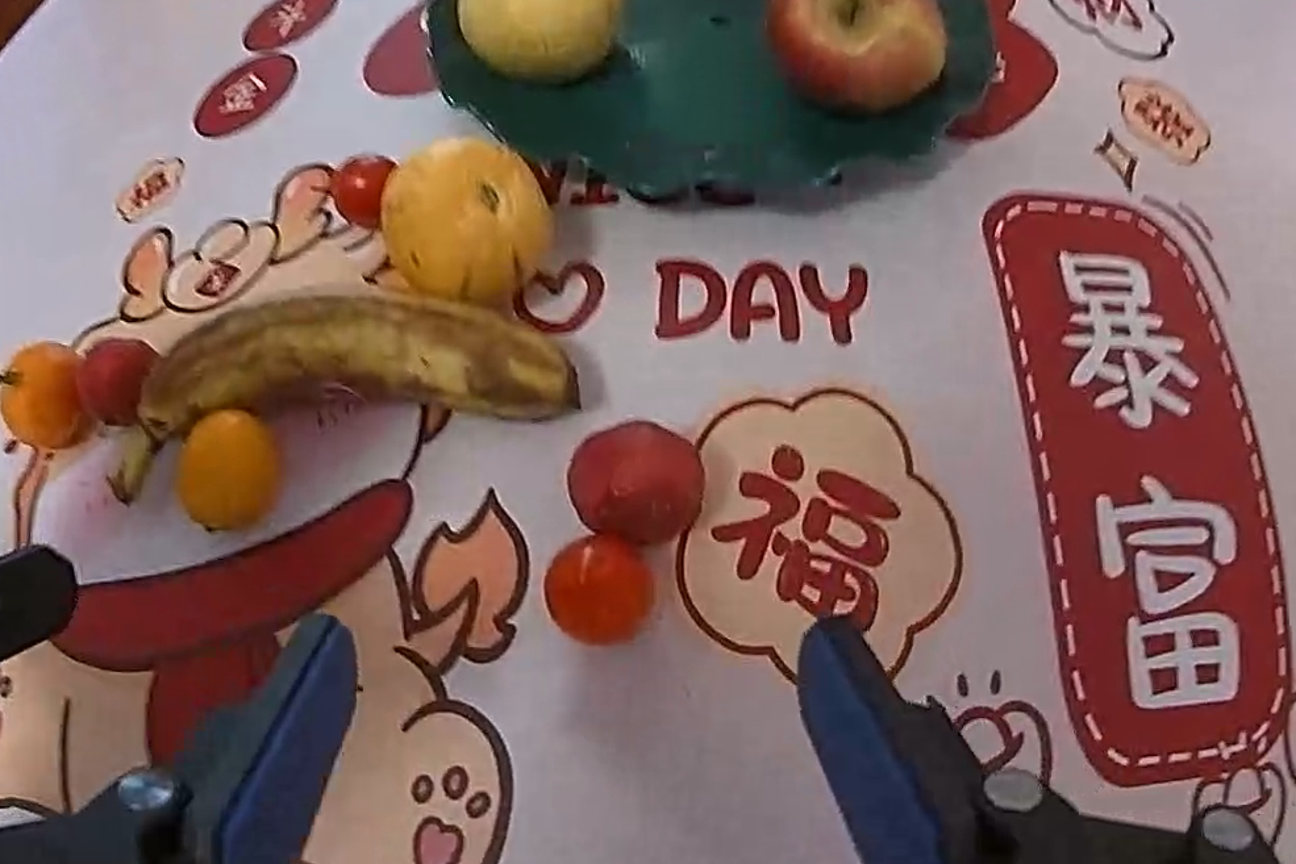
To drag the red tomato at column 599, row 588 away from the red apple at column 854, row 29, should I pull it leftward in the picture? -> Yes.
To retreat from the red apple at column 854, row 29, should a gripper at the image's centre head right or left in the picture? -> Left.
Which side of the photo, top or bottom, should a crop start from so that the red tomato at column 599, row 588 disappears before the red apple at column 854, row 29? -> Bottom.
